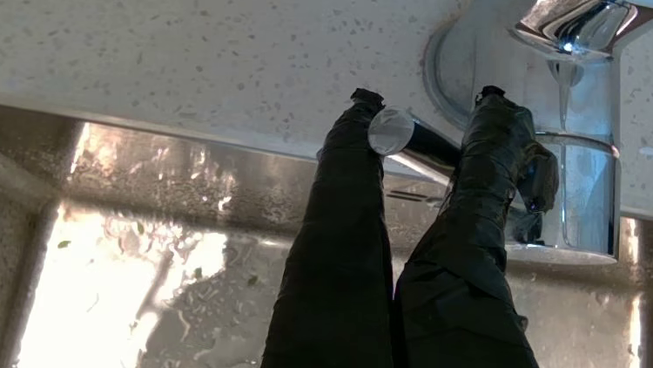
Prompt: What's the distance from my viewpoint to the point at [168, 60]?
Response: From the viewpoint of this photo, the point at [168, 60] is 230mm away.

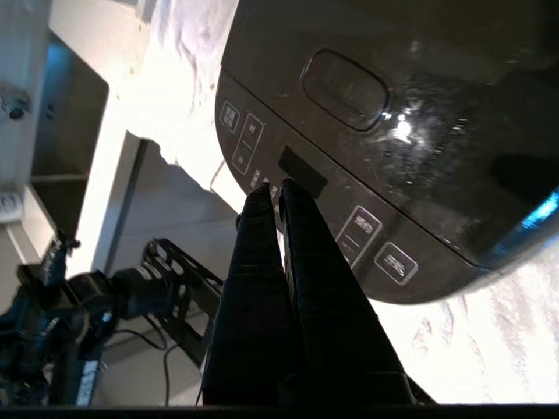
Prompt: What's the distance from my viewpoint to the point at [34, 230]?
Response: From the viewpoint of this photo, the point at [34, 230] is 1196mm away.

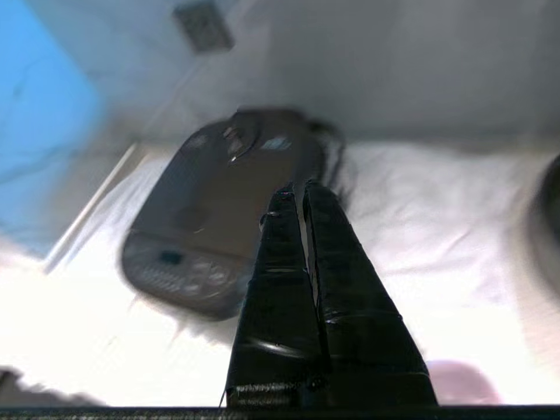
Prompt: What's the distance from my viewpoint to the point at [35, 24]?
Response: From the viewpoint of this photo, the point at [35, 24] is 798mm away.

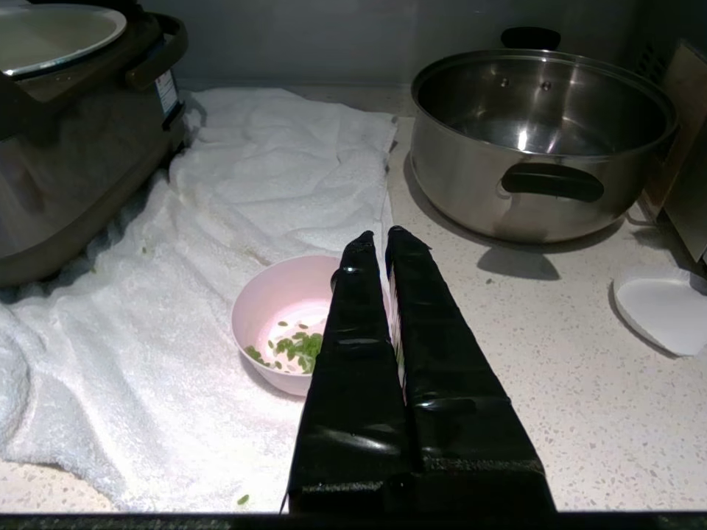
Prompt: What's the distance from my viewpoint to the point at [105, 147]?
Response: From the viewpoint of this photo, the point at [105, 147] is 419mm away.

